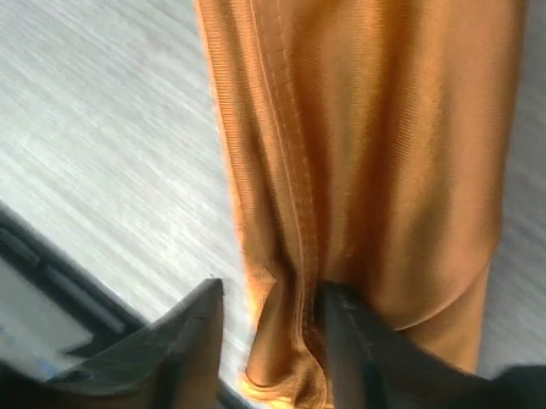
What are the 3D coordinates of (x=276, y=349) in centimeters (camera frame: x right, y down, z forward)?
(0.1, 4.7, 15.2)

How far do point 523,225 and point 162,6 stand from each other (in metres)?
0.12

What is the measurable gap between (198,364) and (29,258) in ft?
0.62

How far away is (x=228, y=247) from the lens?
17.0 cm

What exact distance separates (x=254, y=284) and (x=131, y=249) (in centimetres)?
7.0

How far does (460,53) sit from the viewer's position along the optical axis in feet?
0.33

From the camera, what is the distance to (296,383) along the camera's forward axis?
0.16 meters

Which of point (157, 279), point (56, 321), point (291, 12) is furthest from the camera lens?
point (56, 321)

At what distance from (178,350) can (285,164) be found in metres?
0.06

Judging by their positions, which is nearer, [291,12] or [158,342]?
[158,342]

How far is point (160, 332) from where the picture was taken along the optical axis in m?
0.10

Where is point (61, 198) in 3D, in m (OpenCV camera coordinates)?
(-0.089, -0.002, 0.204)

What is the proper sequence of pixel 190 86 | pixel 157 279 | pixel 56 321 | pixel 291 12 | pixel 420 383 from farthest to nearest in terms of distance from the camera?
pixel 56 321, pixel 157 279, pixel 190 86, pixel 291 12, pixel 420 383

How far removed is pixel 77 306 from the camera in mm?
245

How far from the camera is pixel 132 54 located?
0.502 feet

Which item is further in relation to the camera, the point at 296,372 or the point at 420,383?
the point at 296,372

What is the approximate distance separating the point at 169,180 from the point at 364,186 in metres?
0.07

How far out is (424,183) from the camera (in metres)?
0.11

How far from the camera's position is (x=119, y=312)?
9.15 inches

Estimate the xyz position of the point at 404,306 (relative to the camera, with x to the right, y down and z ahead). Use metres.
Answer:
(0.036, 0.028, 0.127)

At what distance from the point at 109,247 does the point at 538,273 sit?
16.1 centimetres

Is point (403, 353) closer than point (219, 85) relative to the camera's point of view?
Yes

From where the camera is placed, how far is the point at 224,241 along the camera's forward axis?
0.17 meters
